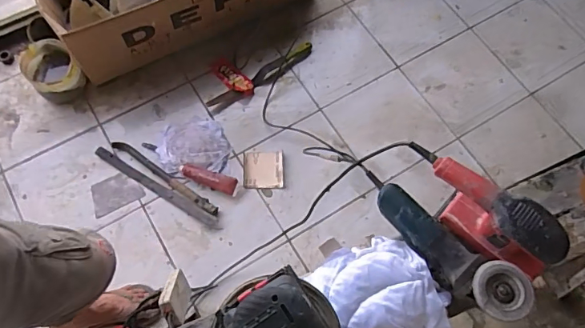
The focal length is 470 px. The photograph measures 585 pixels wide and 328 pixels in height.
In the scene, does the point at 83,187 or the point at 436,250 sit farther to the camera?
the point at 83,187

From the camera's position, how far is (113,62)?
147.1cm

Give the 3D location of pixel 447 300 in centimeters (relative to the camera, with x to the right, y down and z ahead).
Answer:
(26.6, 23.4, 80.1)

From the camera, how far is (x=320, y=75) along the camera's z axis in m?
1.57

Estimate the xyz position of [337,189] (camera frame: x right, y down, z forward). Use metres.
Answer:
(0.136, 0.076, 1.404)

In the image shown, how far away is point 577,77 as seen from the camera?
1558 millimetres

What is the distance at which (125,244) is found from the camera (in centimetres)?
133.6

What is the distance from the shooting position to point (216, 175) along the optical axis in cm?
139.2

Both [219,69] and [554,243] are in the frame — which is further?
[219,69]

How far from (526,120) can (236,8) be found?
100.0cm

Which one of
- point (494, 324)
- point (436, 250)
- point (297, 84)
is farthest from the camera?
point (297, 84)

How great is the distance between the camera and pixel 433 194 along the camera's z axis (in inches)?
56.09

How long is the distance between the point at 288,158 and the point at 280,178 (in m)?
0.07

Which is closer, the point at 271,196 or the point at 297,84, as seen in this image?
the point at 271,196

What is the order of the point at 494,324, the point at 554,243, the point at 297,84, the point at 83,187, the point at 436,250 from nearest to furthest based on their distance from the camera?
the point at 554,243 → the point at 436,250 → the point at 494,324 → the point at 83,187 → the point at 297,84

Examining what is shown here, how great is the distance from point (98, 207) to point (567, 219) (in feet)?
3.95

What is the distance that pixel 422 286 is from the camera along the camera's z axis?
77.6 centimetres

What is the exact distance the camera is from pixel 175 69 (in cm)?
155.2

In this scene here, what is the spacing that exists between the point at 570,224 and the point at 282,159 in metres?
0.80

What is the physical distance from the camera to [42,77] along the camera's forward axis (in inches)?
58.95

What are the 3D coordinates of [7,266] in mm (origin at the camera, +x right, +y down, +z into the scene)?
(-370, 133, 607)

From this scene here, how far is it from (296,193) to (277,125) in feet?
0.75

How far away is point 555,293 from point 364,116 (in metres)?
0.74
